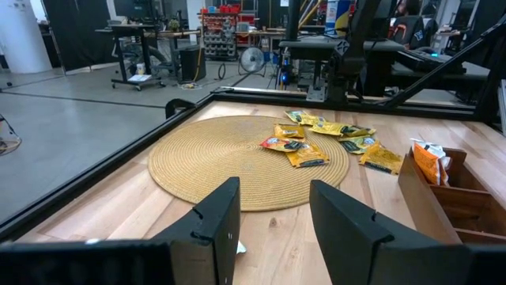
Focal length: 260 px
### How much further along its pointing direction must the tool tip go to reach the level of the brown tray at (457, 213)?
About 6.6 in along the axis.

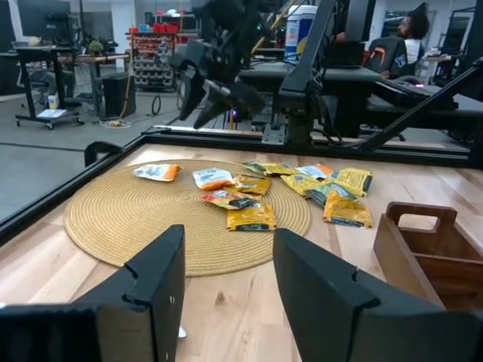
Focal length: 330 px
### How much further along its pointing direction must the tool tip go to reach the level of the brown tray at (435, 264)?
About 6.7 in along the axis.

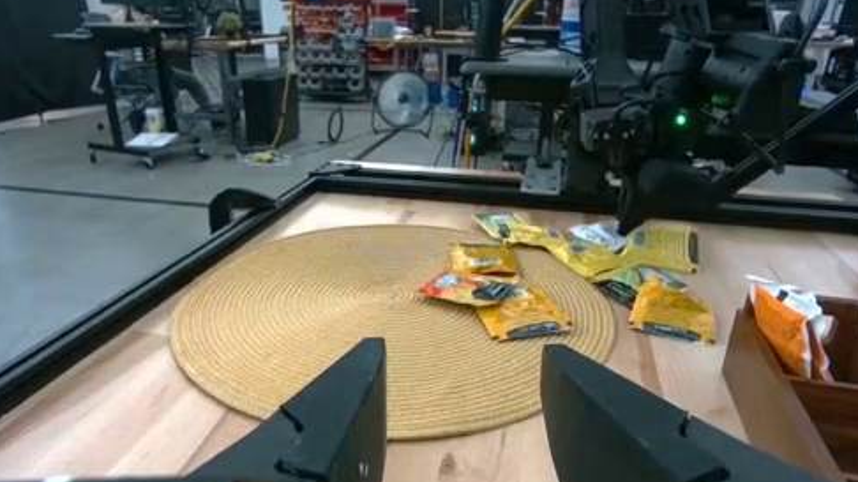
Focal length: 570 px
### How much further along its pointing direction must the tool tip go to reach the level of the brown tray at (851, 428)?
About 6.7 in along the axis.

